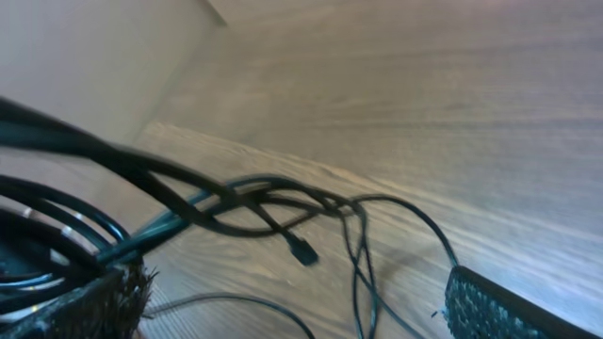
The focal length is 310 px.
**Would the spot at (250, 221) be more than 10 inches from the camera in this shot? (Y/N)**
Y

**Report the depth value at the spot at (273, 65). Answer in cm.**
66.8 centimetres

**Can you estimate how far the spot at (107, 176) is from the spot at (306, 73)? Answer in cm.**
65.7 centimetres

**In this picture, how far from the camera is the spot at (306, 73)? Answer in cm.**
57.9 centimetres

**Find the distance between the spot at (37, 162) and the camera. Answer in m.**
0.747 metres

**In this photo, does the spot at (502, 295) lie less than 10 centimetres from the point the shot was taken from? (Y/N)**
Y

